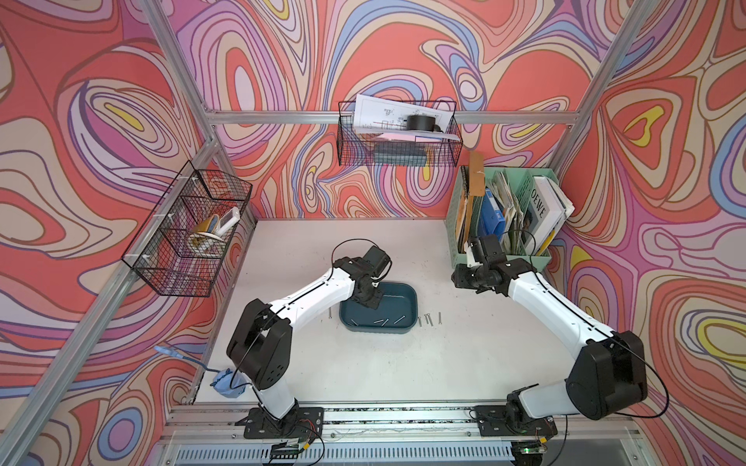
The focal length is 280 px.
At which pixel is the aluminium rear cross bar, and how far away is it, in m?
(546, 115), 0.932 m
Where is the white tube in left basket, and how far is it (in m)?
(232, 216), 0.759 m
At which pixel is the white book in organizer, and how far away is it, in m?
(549, 209), 0.889 m
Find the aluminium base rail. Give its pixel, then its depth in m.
(190, 431), 0.744 m
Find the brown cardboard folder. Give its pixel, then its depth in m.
(476, 169), 0.891 m
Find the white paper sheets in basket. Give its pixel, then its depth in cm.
(379, 119), 88.2 cm
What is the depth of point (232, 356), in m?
0.481
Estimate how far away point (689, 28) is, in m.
0.607
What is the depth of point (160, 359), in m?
0.740
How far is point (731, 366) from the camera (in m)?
0.540
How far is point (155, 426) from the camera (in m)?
0.715
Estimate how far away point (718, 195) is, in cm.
55.2
